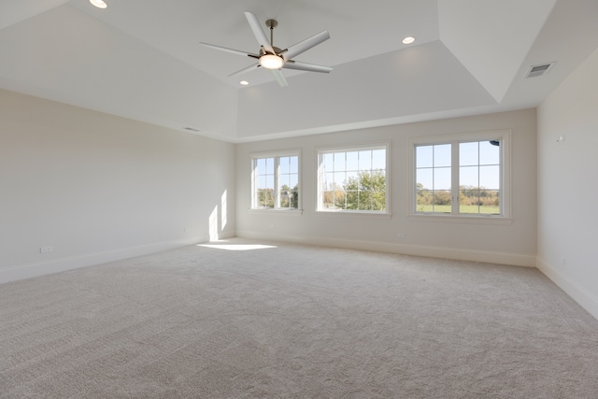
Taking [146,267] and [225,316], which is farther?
[146,267]

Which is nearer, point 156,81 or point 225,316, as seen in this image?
point 225,316

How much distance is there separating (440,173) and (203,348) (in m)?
5.00

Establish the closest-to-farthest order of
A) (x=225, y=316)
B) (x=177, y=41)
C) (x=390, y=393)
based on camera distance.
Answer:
(x=390, y=393), (x=225, y=316), (x=177, y=41)

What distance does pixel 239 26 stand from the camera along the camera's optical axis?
346 centimetres

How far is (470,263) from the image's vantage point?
4738 mm

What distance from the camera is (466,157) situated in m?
5.09

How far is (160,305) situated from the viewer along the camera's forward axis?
2.94 metres

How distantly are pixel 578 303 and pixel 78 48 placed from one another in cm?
662

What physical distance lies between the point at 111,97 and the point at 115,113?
826 millimetres

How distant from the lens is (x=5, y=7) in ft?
7.80

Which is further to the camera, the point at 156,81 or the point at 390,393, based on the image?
the point at 156,81

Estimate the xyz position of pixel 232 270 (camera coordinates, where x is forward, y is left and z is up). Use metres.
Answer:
(4.27, 1.04, -1.11)

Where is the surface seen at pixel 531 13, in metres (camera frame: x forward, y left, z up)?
(2.22, -1.89, 1.51)

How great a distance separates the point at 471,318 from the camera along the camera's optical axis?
2.65 meters

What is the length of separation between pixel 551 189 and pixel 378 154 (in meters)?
2.90

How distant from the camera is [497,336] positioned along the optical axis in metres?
2.31

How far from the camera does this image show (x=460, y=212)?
16.7 feet

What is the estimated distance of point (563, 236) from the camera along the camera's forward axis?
3.51 meters

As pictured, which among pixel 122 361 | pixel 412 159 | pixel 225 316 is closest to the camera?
pixel 122 361

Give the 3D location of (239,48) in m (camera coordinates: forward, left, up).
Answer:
(3.99, 0.87, 2.21)

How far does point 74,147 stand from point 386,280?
528 cm

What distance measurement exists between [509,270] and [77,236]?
6.94m
